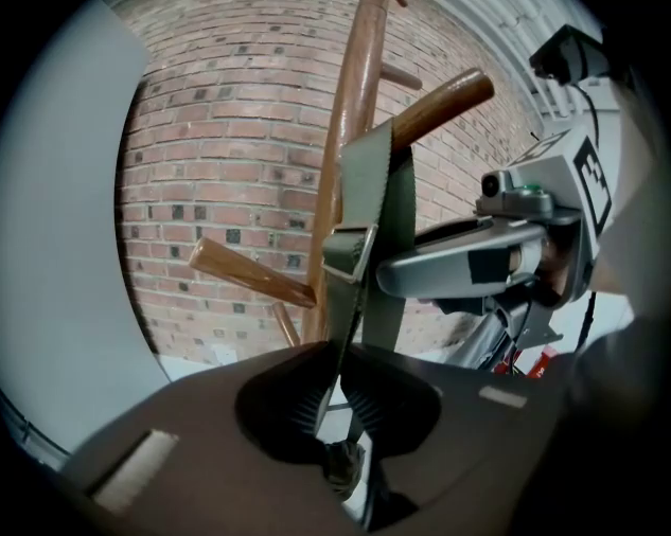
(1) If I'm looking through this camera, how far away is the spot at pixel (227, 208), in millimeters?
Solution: 367 millimeters
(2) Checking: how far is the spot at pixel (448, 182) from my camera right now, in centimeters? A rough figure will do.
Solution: 48 centimeters
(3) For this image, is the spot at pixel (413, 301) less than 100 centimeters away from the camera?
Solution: yes
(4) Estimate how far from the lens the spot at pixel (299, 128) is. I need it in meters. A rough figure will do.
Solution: 0.33 meters
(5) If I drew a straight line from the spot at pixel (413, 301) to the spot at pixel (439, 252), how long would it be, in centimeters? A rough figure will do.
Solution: 65 centimeters
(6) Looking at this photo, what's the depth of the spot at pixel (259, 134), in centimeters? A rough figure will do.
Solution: 32 centimeters
